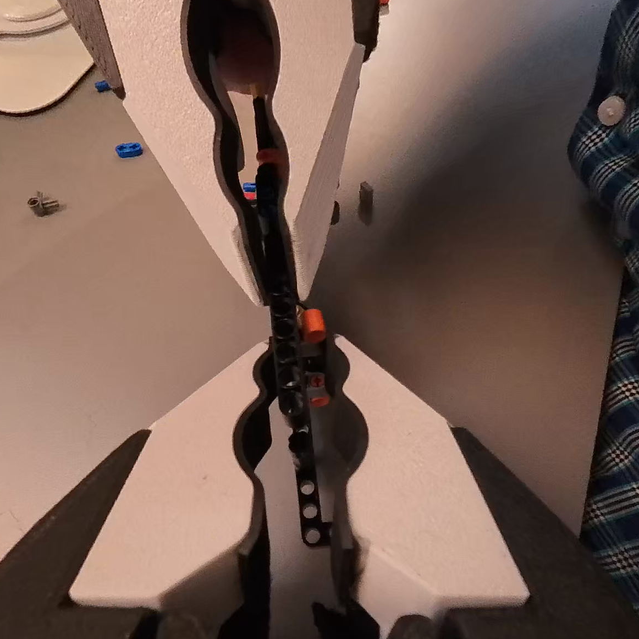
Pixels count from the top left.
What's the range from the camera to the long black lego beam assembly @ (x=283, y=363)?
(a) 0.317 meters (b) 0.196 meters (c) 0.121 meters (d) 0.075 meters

c

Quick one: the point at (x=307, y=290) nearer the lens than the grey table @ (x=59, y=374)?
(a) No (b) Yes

b

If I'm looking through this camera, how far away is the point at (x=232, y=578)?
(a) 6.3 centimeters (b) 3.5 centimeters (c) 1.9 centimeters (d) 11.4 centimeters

a

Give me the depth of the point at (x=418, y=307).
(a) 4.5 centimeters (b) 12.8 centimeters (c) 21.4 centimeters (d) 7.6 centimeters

c

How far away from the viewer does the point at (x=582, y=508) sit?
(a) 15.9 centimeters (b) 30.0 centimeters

a

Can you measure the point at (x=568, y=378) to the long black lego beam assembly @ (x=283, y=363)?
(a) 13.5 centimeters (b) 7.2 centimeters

a

